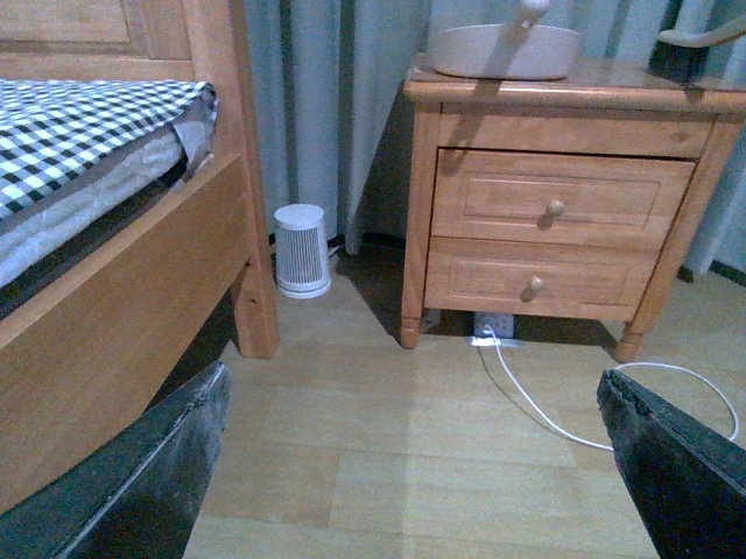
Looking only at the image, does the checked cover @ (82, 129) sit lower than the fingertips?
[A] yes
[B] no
B
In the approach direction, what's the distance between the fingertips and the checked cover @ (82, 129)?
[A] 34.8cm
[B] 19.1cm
A
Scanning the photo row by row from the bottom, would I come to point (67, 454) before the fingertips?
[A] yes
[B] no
A
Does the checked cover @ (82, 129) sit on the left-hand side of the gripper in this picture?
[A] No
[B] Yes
B
